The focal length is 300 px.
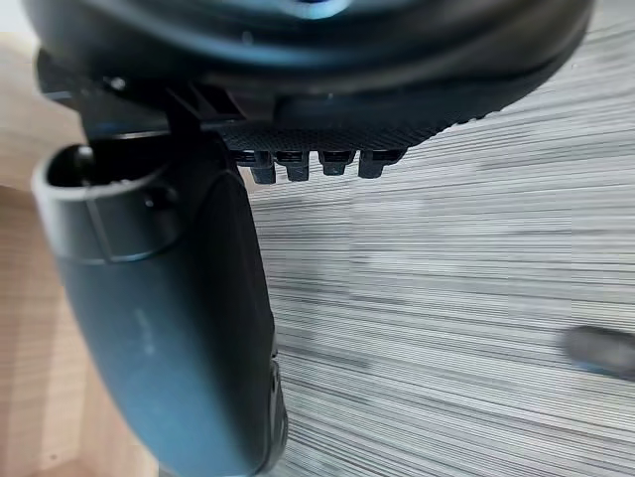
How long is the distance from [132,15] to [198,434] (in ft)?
0.250

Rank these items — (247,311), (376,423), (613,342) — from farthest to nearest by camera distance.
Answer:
(376,423) > (613,342) > (247,311)

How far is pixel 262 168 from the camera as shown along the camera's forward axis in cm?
12.1

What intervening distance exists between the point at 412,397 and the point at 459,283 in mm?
231

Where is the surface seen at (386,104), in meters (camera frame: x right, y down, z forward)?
(0.012, -0.026, 0.057)

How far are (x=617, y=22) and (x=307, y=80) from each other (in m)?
0.720

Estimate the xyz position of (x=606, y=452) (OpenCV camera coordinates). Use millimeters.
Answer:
(407, 301, 414)

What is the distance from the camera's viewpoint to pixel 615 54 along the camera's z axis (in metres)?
0.467

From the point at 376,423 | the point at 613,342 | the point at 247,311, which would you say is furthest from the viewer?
the point at 376,423

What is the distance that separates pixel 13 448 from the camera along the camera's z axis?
58.7 centimetres

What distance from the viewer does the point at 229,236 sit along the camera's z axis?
2.33 inches

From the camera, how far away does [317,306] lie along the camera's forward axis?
69.7 cm

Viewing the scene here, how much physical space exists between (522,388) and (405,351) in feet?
0.625

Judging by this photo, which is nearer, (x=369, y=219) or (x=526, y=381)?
(x=526, y=381)

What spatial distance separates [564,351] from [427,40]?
0.579 metres

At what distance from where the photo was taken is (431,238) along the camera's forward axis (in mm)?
583

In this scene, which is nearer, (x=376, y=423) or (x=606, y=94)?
(x=606, y=94)

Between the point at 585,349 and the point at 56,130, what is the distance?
0.851 metres

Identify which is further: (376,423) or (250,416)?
(376,423)

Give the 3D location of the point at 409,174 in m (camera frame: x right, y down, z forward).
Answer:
(0.181, -0.140, 0.623)

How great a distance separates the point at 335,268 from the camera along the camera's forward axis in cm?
68.5

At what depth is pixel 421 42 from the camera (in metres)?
0.047

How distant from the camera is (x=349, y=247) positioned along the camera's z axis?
673mm
